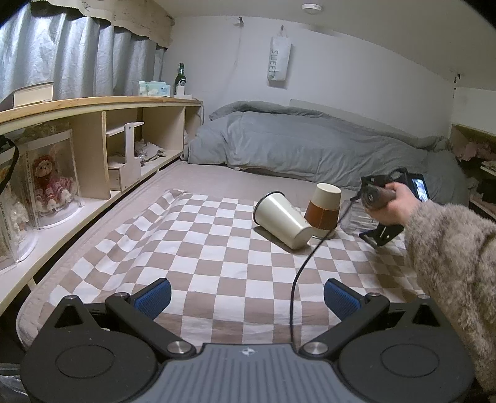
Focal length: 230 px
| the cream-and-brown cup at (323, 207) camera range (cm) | 45.9 |
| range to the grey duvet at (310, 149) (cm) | 110.4 |
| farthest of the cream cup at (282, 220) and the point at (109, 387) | cream cup at (282, 220) |
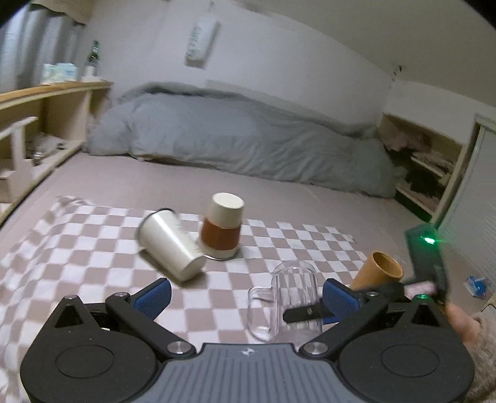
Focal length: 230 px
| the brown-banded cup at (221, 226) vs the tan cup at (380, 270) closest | tan cup |
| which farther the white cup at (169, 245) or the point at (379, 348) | white cup at (169, 245) |
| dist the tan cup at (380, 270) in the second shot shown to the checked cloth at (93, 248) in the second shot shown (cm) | 47.3 |
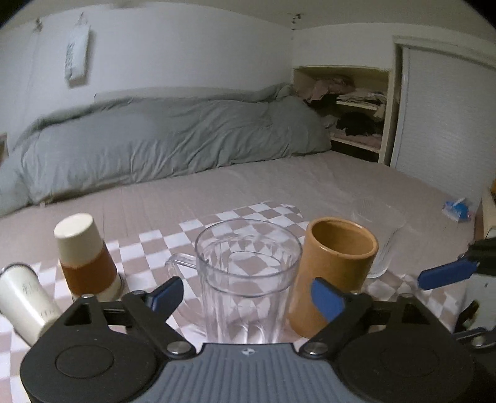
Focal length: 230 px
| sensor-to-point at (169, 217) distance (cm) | 61.8 |
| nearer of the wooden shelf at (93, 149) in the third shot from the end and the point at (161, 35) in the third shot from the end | wooden shelf at (93, 149) in the third shot from the end |
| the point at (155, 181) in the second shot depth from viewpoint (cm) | 76.7 |
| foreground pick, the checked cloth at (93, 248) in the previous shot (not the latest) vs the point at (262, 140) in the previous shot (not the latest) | checked cloth at (93, 248) in the previous shot (not the latest) |
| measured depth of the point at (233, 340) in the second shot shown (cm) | 28.4 |
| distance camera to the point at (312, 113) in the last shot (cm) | 138.5 |
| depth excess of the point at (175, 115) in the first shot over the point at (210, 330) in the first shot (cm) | 80.1 |
